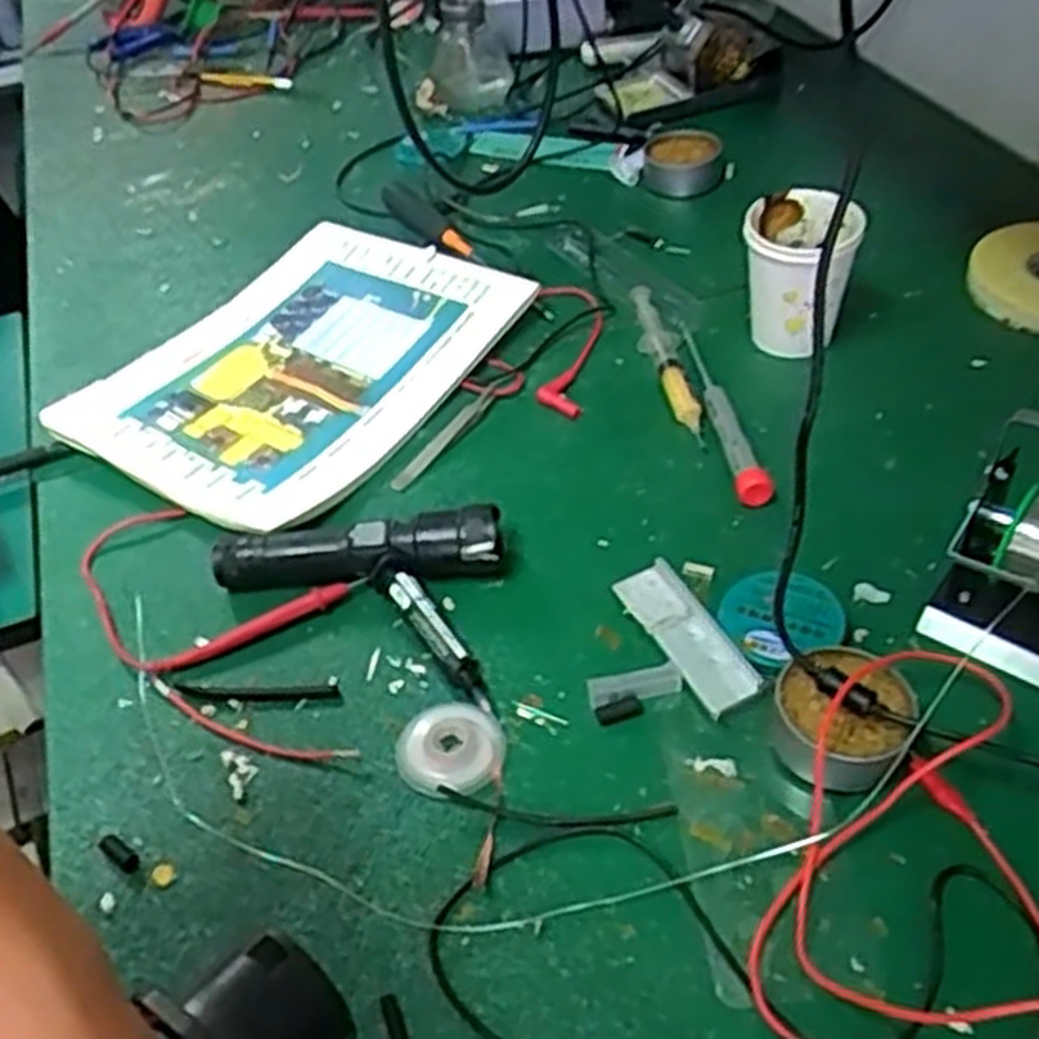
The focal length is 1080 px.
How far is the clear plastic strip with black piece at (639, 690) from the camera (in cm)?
54.2
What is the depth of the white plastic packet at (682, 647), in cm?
56.5
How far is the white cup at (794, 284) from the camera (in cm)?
72.1
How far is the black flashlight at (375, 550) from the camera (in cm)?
60.8
